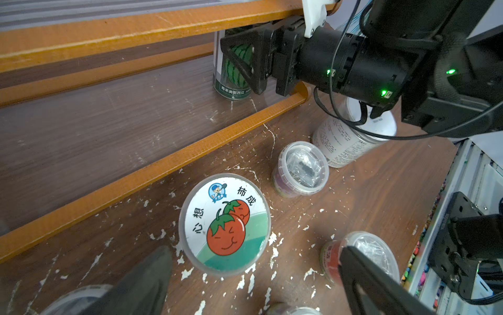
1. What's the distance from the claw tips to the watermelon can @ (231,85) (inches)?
About 9.5 in straight-line.
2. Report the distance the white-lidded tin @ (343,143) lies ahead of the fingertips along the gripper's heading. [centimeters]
Approximately 18.7 cm.
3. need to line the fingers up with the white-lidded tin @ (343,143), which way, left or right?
Right, I think.
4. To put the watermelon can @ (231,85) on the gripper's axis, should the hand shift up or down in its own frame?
Move the gripper up.
